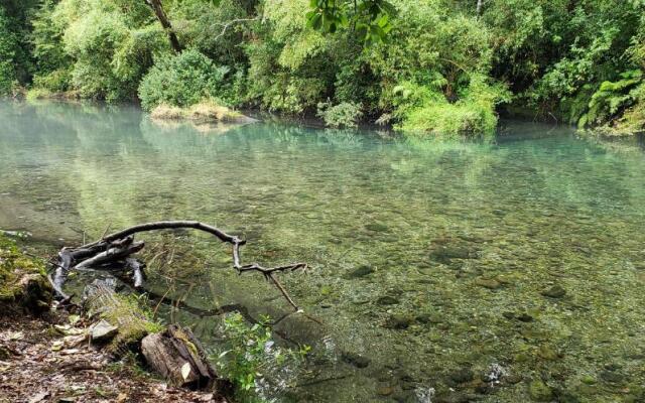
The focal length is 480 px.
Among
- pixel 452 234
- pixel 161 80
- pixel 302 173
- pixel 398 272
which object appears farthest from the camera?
pixel 161 80

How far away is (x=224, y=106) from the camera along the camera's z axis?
27.2 m

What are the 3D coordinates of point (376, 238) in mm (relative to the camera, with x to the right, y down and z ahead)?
(820, 560, 7348)

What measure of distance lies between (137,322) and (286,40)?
21.7m

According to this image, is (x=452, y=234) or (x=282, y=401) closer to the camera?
(x=282, y=401)

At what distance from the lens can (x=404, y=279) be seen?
5848 millimetres

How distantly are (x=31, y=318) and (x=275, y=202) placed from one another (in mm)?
5927

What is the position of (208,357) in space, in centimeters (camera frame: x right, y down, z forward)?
(-90, 123, 382)

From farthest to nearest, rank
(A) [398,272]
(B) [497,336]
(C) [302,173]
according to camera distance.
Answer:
(C) [302,173] > (A) [398,272] > (B) [497,336]

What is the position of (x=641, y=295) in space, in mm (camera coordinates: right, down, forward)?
(3578, 1057, 5418)

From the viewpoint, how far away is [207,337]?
442 cm

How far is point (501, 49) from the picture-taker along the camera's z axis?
22766 millimetres

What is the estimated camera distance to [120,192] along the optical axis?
9.99 m

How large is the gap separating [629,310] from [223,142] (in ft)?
49.7

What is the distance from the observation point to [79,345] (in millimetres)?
3453

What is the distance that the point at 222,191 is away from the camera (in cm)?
1030

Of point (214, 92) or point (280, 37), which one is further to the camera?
point (214, 92)

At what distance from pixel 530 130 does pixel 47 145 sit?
61.6ft

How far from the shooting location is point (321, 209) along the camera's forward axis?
29.3 ft

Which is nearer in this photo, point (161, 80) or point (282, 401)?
point (282, 401)

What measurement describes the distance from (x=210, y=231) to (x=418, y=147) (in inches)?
505

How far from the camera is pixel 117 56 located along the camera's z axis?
3030 centimetres

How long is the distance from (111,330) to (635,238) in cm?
734
